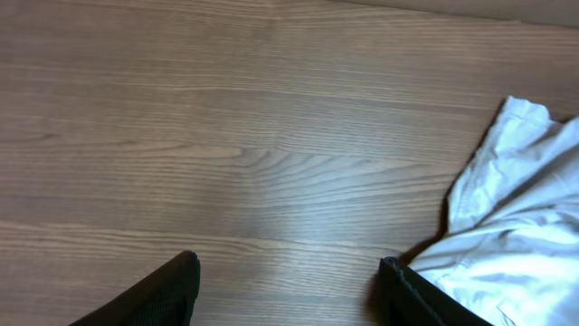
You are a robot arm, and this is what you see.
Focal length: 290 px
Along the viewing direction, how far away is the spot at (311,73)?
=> 447 mm
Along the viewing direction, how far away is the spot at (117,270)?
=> 378 mm
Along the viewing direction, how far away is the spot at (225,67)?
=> 439 mm
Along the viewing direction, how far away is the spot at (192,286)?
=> 92 mm
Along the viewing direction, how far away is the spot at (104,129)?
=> 409 mm
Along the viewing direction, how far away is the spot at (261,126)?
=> 427 mm
